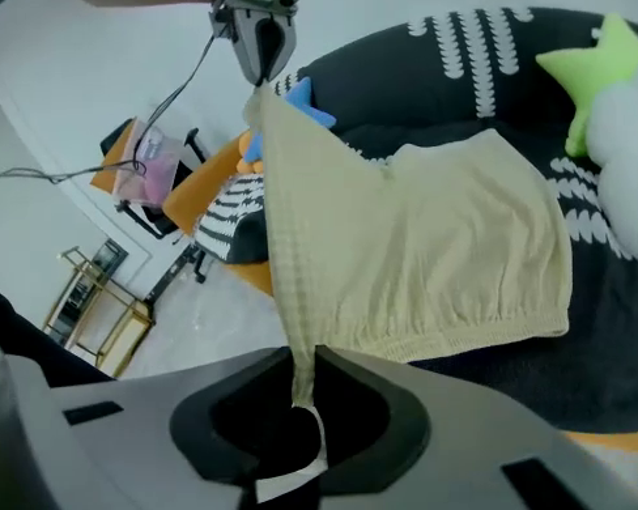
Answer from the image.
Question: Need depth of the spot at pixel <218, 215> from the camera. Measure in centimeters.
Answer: 62.3 cm.

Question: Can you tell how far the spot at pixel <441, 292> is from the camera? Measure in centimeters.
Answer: 17.8 cm.

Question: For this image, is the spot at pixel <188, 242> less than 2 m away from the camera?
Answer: Yes.

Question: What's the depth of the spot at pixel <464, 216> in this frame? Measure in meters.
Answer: 0.215 m.

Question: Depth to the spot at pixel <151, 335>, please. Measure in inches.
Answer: 43.0 in.

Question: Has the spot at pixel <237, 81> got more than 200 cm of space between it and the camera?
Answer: No.

